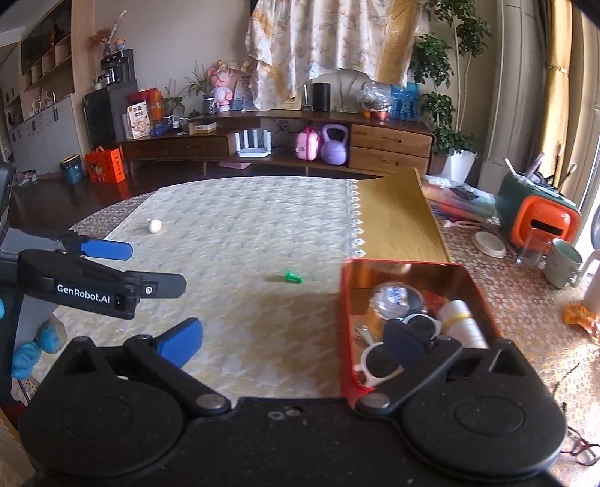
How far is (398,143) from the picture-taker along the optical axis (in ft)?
4.945

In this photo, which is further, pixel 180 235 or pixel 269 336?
pixel 180 235

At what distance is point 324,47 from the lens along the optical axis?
1446 mm

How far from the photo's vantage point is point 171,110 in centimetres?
206.8

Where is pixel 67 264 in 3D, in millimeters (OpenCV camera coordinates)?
(-139, 5, 129)

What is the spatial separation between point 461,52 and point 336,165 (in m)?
1.160

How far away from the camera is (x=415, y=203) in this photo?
0.576 meters

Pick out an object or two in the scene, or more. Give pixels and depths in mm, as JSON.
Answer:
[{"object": "wooden sideboard", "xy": [281, 139], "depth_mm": 1994}, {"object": "red box", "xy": [346, 318], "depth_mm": 282}]

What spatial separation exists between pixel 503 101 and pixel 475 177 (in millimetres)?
599

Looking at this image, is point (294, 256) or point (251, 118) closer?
point (294, 256)

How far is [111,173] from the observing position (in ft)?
6.732

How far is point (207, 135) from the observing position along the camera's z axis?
1.826m

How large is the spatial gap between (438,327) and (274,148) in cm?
193.2

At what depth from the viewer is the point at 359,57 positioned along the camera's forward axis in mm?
1385

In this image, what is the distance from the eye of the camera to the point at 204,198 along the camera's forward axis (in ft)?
2.102

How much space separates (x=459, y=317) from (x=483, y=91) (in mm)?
1778

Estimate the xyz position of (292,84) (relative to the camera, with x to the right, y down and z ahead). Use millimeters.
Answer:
(-17, -1152, 1634)

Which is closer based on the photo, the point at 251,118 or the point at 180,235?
the point at 180,235
